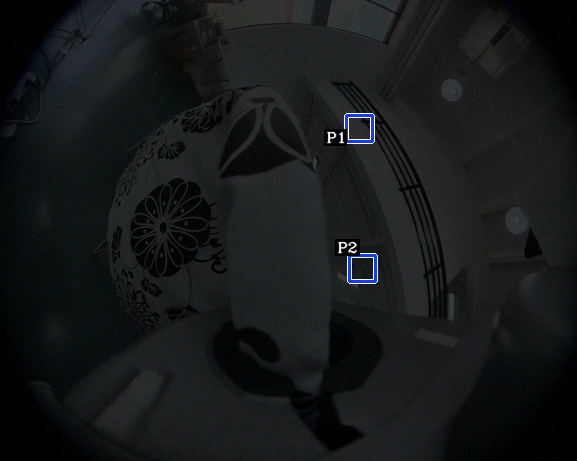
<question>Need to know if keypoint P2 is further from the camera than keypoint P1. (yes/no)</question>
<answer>yes</answer>
